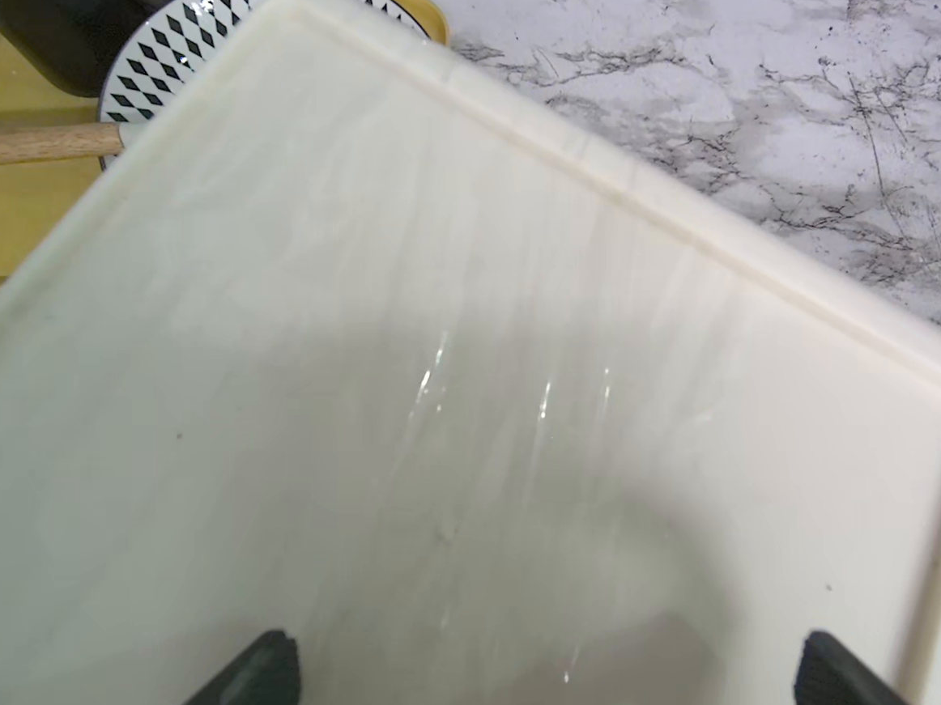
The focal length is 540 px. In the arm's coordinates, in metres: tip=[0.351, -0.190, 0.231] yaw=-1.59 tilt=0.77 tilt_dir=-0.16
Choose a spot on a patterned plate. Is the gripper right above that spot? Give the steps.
Patterned plate: pixel (177, 42)
Where the gripper would land: (536, 655)
Offset right in the image ~ -0.198 m
Offset up in the image ~ 0.289 m
Image right, in the arm's axes = (cos(yaw), sin(yaw)) = (cos(-1.59), sin(-1.59)) = (-0.019, -1.000)
Image up, in the arm's axes = (-sin(yaw), cos(yaw)) = (1.000, -0.019)
Move = offset right * image right + offset up * image up = -0.198 * (-0.019, -1.000) + 0.289 * (1.000, -0.019) = (0.293, 0.193) m
Target = tip + move = (0.351, -0.190) + (0.293, 0.193) = (0.644, 0.003) m
Distance to move = sqrt(0.293**2 + 0.193**2) = 0.351 m
Lined up (within 0.02 m)? 0.351 >= 0.02, so no
